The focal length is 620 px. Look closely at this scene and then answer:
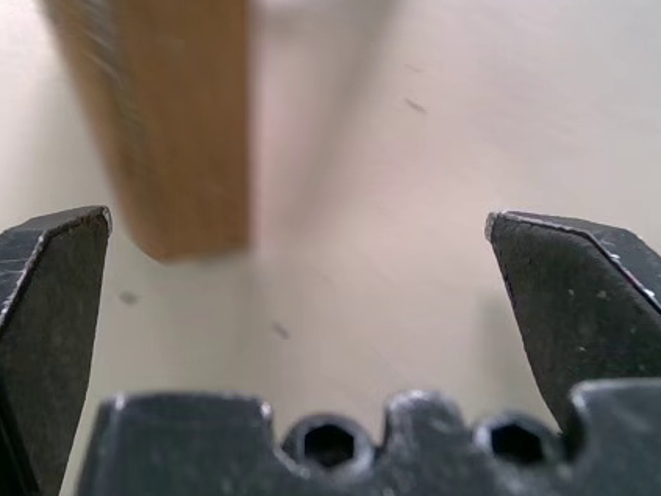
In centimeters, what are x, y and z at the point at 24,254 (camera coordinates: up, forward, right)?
(-0.1, 7.0, -3.7)

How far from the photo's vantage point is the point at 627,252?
0.257ft

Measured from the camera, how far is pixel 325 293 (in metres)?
0.118

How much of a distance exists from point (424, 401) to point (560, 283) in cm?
3.5

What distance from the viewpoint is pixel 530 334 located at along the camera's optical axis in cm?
9.7

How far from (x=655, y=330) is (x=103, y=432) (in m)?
0.057

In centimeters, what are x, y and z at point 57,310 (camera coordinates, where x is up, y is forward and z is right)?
(-0.8, 7.3, -3.4)

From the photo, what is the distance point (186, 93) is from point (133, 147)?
0.014 meters

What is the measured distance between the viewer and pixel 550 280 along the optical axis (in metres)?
0.090

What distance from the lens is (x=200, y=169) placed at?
0.102 metres

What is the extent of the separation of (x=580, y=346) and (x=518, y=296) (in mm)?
19

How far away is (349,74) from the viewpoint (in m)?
0.146

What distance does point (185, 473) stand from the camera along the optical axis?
0.051 m

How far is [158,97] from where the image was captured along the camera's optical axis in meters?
0.090

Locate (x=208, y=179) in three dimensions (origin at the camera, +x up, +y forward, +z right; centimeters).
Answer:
(1.2, 10.3, -2.1)

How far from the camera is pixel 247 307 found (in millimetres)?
117

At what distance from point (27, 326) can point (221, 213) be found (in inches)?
1.86
